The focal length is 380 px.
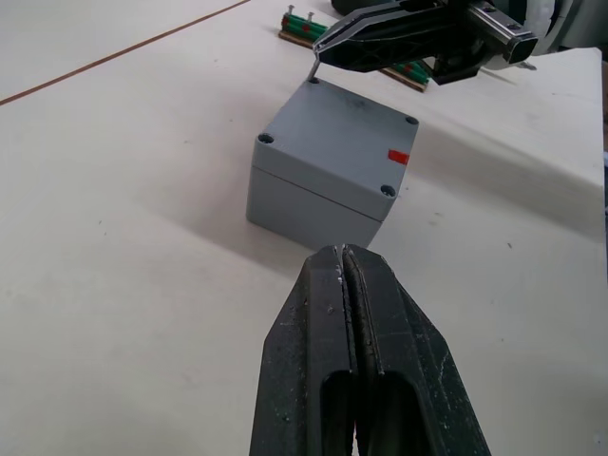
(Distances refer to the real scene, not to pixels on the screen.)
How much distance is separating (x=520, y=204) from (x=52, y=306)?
0.988ft

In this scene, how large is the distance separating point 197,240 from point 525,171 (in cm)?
27.2

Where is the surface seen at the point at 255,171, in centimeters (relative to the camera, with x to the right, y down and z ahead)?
(-2.4, -2.7, 18.5)

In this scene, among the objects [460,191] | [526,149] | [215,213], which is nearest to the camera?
[215,213]

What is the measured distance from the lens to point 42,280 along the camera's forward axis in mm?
163

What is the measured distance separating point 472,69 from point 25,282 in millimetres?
254

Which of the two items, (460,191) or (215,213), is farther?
(460,191)

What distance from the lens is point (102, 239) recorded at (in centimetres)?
18.1

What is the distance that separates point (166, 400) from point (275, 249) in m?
0.089

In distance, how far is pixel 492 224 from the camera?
0.257 metres

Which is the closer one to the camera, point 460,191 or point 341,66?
point 341,66

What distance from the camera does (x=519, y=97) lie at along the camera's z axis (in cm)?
39.4

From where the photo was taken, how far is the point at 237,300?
0.179 meters

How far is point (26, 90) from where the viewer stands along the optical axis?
0.754 ft

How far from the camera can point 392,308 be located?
6.8 centimetres

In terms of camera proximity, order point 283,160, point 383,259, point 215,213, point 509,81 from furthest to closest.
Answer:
point 509,81
point 215,213
point 283,160
point 383,259

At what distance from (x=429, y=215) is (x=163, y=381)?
18.5cm

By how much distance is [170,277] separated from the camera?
17.8cm

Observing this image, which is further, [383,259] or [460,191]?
[460,191]

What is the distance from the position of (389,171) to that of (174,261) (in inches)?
4.50

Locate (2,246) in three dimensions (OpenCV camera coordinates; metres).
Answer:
(-0.138, 0.009, 0.168)

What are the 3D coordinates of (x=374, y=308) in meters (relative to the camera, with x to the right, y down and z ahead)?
(0.013, 0.015, 0.067)

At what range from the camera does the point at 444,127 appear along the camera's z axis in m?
0.321
